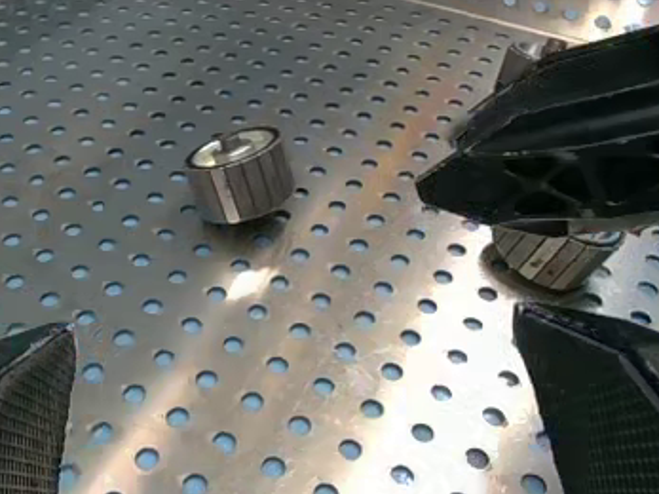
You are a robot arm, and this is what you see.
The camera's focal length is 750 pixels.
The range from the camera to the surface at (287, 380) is 22.0 centimetres.
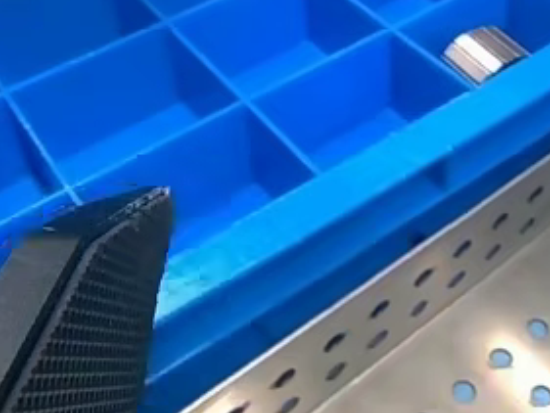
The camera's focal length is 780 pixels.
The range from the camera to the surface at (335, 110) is 26.2 centimetres.
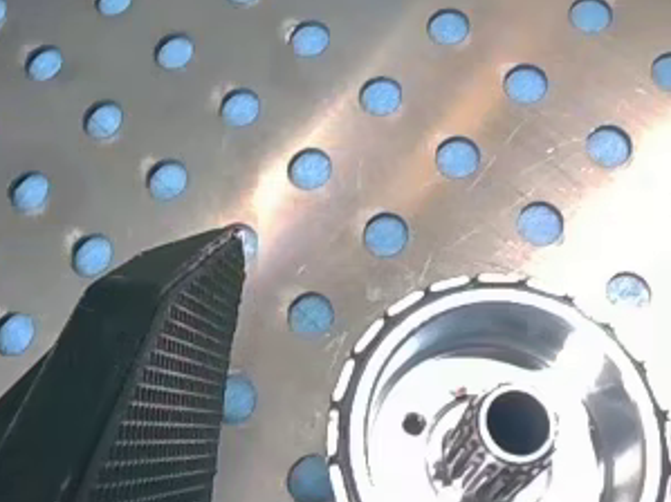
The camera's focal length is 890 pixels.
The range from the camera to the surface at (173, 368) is 8.2 centimetres.
